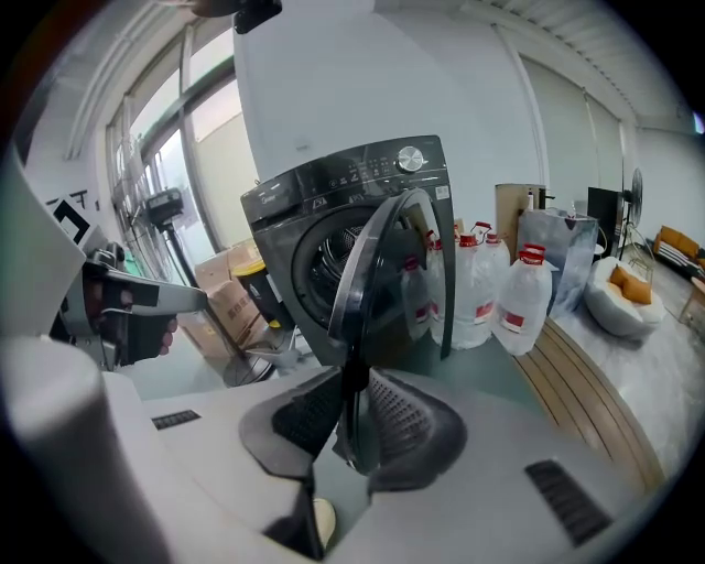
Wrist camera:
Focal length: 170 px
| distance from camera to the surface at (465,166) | 975 mm. |
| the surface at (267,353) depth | 987 mm. |
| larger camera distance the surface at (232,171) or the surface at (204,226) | The surface at (204,226). |
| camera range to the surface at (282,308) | 1196 mm. |
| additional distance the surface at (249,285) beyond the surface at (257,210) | 698 mm. |
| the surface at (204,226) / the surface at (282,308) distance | 1512 mm. |
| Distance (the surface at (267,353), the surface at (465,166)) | 1953 mm. |
